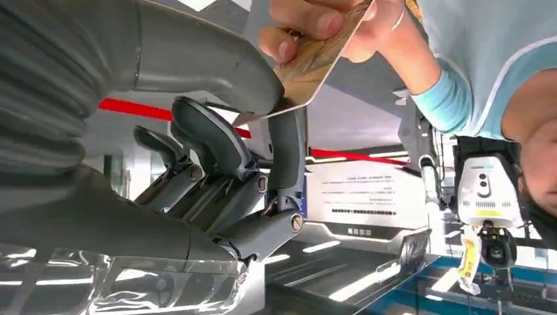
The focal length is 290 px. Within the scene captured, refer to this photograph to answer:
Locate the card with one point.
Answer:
[316, 59]

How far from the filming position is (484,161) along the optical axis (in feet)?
4.783

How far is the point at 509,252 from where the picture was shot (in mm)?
1559

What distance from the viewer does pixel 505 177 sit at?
1.409m

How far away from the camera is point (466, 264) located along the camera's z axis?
151.5 centimetres

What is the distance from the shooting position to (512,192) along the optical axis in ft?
4.600
